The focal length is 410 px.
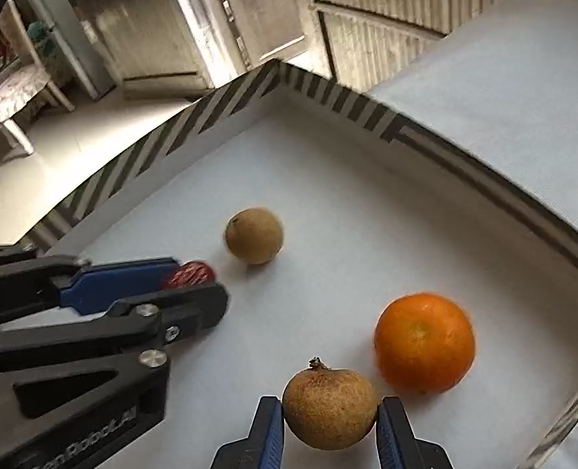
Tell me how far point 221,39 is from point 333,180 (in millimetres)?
1791

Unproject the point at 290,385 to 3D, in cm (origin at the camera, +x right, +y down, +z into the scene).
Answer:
(0.0, 4.4, 11.3)

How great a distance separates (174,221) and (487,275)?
6.05 inches

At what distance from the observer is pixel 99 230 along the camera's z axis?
21.9cm

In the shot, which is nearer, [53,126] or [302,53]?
[302,53]

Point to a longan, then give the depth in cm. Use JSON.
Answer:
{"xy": [329, 410], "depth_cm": 10.3}

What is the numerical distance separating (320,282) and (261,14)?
1.927 meters

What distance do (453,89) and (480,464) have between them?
8.27 inches

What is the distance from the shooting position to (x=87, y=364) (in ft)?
0.278

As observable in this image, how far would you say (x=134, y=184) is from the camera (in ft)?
0.718

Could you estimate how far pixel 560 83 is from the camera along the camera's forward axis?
0.215 m

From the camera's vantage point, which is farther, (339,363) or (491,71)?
(491,71)

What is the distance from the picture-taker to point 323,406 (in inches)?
4.07

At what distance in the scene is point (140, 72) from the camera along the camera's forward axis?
206.4cm

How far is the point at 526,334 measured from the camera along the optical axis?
0.126 meters

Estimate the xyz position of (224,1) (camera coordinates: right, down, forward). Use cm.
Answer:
(-30.4, -106.4, 160.8)

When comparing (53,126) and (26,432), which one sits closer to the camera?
(26,432)

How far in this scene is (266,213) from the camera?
0.551ft
